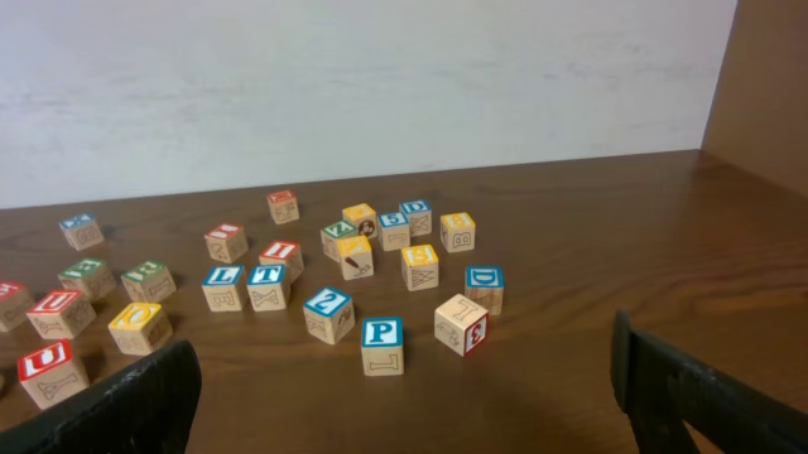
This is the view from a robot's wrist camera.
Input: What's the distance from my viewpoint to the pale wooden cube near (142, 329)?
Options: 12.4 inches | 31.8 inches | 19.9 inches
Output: 12.4 inches
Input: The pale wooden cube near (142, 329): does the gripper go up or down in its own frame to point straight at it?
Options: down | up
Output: down
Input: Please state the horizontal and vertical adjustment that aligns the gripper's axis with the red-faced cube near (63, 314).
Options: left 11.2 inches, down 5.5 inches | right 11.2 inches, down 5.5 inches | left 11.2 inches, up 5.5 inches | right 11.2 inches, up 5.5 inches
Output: left 11.2 inches, down 5.5 inches
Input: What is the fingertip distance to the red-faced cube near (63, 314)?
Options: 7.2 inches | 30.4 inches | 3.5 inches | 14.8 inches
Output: 14.8 inches
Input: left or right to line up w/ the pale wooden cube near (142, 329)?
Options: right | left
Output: left
